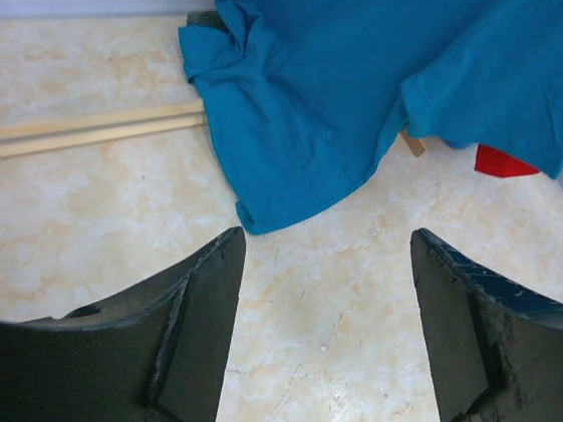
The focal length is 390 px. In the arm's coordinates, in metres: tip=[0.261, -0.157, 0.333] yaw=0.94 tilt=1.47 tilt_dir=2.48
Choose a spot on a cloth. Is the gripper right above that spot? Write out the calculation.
Cloth: at (460, 44)
Going straight down, the gripper lands at: (227, 369)
Error right in the image ~ 0.137 m
Error up in the image ~ 0.233 m
Image right, in the arm's axes = (cos(yaw), sin(yaw)) = (cos(0.94), sin(0.94)) = (0.590, 0.808)
Image up, in the arm's axes = (-sin(yaw), cos(yaw)) = (-0.808, 0.590)
Move = error right * image right + error up * image up = 0.137 * (0.590, 0.808) + 0.233 * (-0.808, 0.590) = (-0.107, 0.248) m
Target = tip + move = (0.261, -0.157) + (-0.107, 0.248) = (0.154, 0.091) m
Distance to move = sqrt((-0.107)**2 + 0.248**2) = 0.270 m
Lined up (within 0.02 m)? 0.270 >= 0.02, so no
